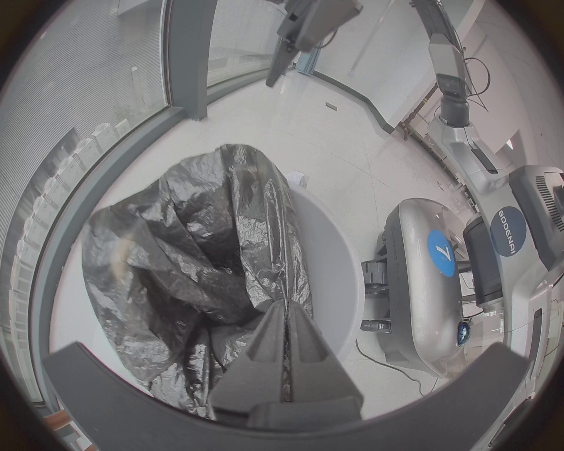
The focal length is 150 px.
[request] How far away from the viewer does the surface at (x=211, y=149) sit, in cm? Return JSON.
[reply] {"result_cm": 46.5}
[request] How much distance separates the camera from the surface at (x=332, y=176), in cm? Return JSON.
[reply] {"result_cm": 58.3}
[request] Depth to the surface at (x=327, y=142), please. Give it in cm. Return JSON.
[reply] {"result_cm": 70.6}
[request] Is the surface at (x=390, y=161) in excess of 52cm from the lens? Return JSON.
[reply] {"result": true}
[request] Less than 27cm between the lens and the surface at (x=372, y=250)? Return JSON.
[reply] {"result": false}
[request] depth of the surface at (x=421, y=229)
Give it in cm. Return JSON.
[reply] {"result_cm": 23.7}
